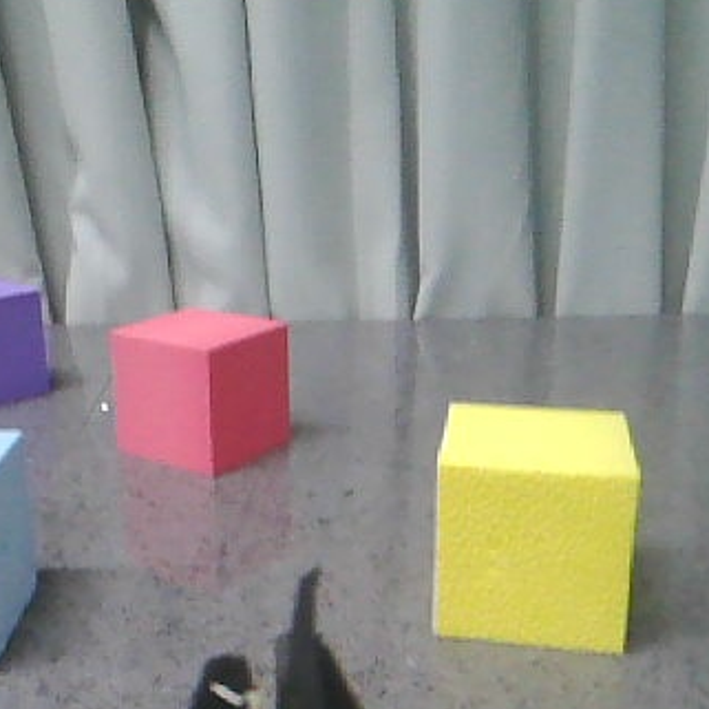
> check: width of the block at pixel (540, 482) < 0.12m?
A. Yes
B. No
A
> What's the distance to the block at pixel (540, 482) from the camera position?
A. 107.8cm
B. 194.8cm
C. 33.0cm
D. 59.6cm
C
